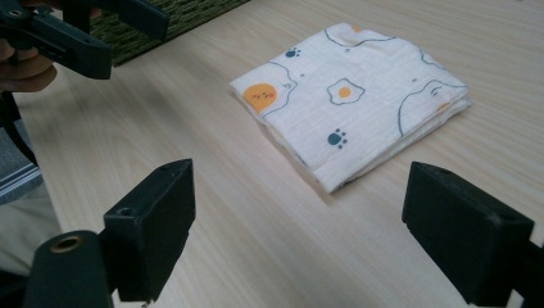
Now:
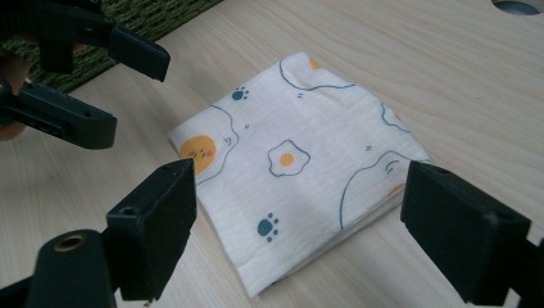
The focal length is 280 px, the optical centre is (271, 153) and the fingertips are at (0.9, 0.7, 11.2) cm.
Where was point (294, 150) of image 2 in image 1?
[350, 86]
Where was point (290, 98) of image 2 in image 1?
[339, 52]
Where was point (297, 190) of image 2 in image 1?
[357, 112]
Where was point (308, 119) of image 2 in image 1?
[358, 65]
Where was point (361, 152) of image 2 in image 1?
[409, 83]
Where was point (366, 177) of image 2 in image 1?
[416, 99]
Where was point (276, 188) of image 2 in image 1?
[339, 111]
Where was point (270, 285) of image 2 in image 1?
[344, 183]
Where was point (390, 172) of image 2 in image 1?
[436, 95]
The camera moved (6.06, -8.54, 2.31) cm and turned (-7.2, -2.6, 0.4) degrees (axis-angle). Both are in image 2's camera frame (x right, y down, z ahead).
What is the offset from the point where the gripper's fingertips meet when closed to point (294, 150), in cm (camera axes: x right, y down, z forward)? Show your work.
In image 1: (350, 86)
Lens distortion: small
Corrected for the turn = (350, 86) rotated by (7.2, 2.6, -0.4) degrees = (367, 46)
Parallax in y = 46 - 150 = -104 px
Pixels from centre = 46 - 153 = -107 px
Depth = (focal length · move down - pixels from centre · move ahead) / parallax = (280 · (-8.54) - (-107) · 2.31) / (-104) = (-2391.2 - (-247.17)) / (-104) = -2144.03 / (-104) = 20.6 cm
Right of the camera = (x - centre x) · depth / focal length = (294 - 271) · 20.6 / 280 = 1.7 cm
Down from the camera = (y - centre y) · depth / focal length = (150 - 153) · 20.6 / 280 = -0.2 cm
From the fingertips = (right, down, depth) - fingertips = (1.7, -0.2, 20.6) - (0.9, 0.7, 11.2) = (0.8, -0.9, 9.4) cm
Between the fingers? no
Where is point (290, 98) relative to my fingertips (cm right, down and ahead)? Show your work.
In image 1: (339, 52)
Lens distortion: small
Corrected for the turn = (339, 52) rotated by (7.2, 2.6, -0.4) degrees = (356, 8)
Parallax in y = 8 - 98 = -90 px
Pixels from centre = 8 - 153 = -145 px
Depth = (focal length · move down - pixels from centre · move ahead) / parallax = (280 · (-8.54) - (-145) · 2.31) / (-90) = (-2391.2 - (-334.95)) / (-90) = -2056.25 / (-90) = 22.8 cm
Right of the camera = (x - centre x) · depth / focal length = (290 - 271) · 22.8 / 280 = 1.5 cm
Down from the camera = (y - centre y) · depth / focal length = (98 - 153) · 22.8 / 280 = -4.5 cm
From the fingertips = (right, down, depth) - fingertips = (1.5, -4.5, 22.8) - (0.9, 0.7, 11.2) = (0.6, -5.2, 11.6) cm
Between the fingers? no
